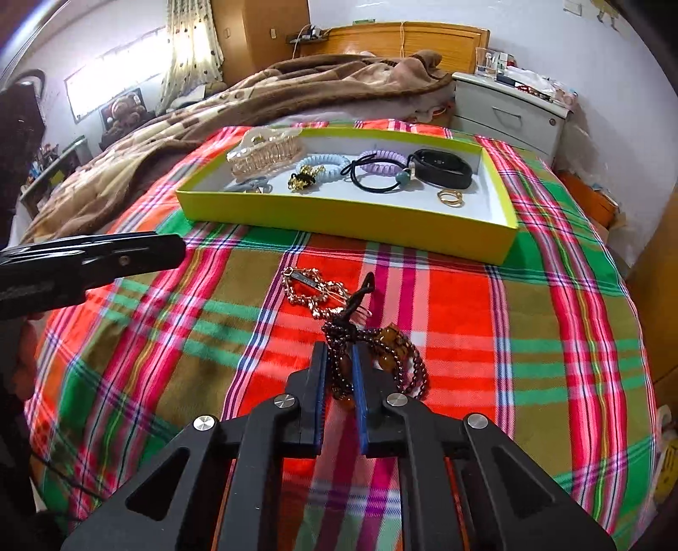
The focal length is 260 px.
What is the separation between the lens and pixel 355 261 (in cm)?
16.5

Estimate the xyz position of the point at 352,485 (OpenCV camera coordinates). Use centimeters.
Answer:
(0.7, 8.6, 8.8)

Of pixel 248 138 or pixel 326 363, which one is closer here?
pixel 326 363

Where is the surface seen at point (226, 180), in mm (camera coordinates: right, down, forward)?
(-122, -116, 255)

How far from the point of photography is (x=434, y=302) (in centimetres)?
14.3

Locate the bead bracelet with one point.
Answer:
(387, 362)

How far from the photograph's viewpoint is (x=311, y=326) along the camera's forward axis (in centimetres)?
14.1

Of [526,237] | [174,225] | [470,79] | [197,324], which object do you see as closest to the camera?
[197,324]

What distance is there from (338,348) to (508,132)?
0.883 meters

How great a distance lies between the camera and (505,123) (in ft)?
1.902

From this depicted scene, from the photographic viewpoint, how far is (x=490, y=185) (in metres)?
0.191

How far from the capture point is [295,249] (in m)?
0.178

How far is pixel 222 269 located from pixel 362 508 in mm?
168

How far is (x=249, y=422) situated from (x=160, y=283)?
0.521 ft

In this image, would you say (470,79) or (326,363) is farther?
(470,79)

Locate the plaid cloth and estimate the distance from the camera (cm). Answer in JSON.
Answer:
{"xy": [551, 339], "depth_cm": 11.8}

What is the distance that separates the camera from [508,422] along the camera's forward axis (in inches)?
3.77

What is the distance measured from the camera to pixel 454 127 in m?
0.735

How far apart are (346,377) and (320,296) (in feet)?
0.170
